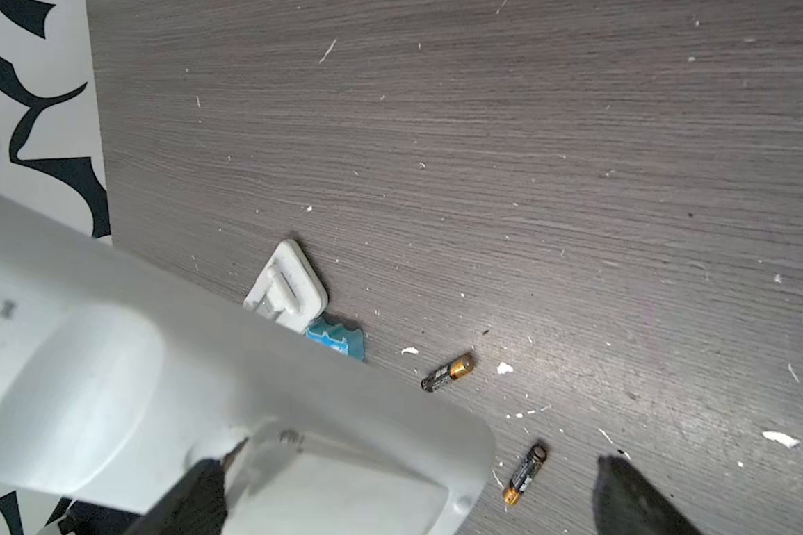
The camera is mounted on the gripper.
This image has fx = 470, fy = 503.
In a selfie-style mirrored version of this photo, is the remote control at [103, 370] on the right side?
Answer:
yes
For someone standing in front of the camera and facing it, is the remote control at [103, 370] to their right or left?
Answer:
right
